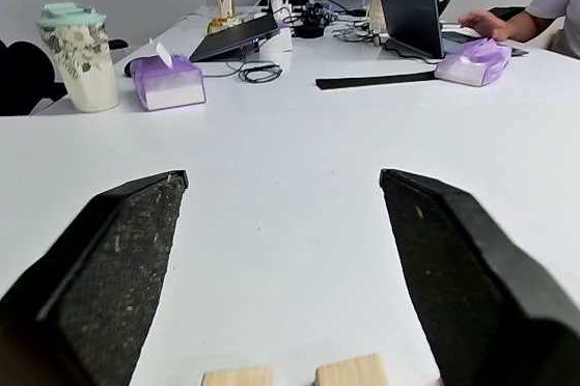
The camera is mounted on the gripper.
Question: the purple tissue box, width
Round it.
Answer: Approximately 10 centimetres

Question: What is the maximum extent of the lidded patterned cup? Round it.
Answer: Approximately 16 centimetres

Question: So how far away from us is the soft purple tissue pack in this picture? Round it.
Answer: Approximately 62 centimetres

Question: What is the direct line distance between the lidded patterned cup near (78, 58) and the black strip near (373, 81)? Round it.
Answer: Approximately 52 centimetres

